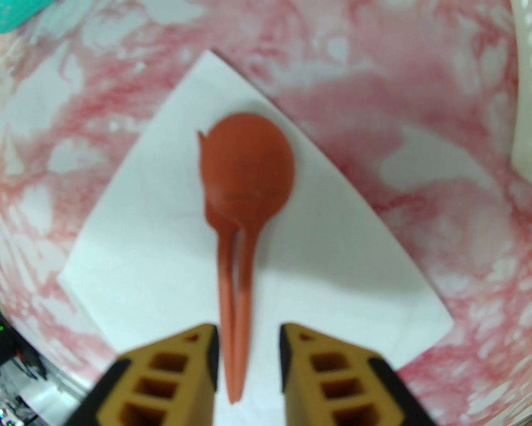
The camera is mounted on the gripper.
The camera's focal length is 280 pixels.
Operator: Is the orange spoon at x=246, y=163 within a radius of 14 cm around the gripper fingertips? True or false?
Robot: True
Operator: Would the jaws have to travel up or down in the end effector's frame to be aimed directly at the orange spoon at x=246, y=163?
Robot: Up
